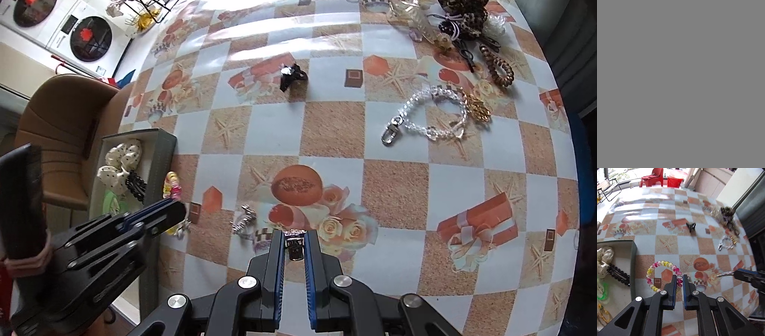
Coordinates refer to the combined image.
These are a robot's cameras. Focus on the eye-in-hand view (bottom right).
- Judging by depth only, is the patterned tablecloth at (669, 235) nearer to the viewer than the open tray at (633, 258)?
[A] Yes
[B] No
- B
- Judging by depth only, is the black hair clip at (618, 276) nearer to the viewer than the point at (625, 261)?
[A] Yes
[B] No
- A
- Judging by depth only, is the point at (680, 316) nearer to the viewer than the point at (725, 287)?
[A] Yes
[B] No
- A
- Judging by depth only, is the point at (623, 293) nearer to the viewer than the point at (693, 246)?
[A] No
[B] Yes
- B
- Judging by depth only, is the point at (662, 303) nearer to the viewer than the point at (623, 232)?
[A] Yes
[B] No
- A
